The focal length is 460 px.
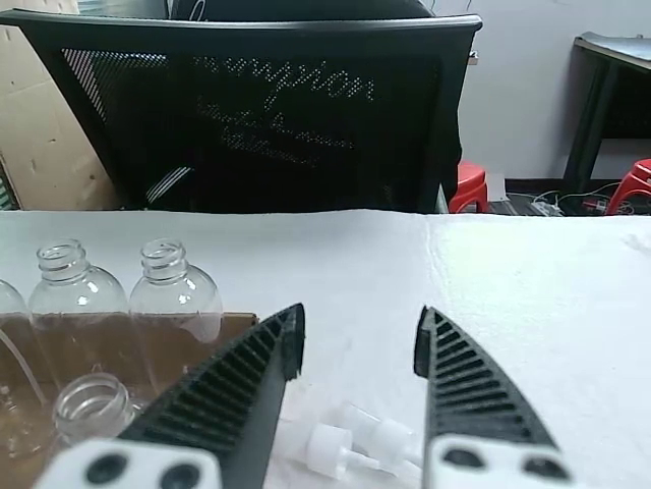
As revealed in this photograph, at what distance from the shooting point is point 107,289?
9.01 inches

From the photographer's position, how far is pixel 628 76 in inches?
72.00

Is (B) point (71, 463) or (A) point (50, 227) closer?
(B) point (71, 463)

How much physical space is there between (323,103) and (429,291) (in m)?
0.29

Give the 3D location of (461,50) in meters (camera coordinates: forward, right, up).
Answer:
(0.488, 0.135, 0.206)

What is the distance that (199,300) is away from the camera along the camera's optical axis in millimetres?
231

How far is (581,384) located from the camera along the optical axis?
0.975 feet

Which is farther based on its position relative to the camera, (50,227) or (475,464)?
(50,227)

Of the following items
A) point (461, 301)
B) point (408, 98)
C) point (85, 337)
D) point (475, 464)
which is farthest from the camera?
point (408, 98)

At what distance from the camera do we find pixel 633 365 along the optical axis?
0.31m

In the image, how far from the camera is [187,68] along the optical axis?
55.0 centimetres

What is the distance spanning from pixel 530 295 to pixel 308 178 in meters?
0.36

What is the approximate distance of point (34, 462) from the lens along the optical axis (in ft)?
0.80

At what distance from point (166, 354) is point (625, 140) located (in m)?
2.27

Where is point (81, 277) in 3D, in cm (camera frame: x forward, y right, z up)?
(22.1, -12.1, -1.6)

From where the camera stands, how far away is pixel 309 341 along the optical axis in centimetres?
33.3

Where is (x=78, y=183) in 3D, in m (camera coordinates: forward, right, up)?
(1.379, -0.764, 0.183)

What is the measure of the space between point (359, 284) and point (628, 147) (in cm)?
210.3

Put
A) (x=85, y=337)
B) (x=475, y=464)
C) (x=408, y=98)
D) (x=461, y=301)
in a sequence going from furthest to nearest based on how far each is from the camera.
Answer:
(x=408, y=98), (x=461, y=301), (x=85, y=337), (x=475, y=464)

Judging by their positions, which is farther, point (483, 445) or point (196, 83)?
point (196, 83)

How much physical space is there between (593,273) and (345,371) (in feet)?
0.80

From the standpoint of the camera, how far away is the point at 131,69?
1.837 ft

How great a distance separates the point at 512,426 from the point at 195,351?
7.74 inches
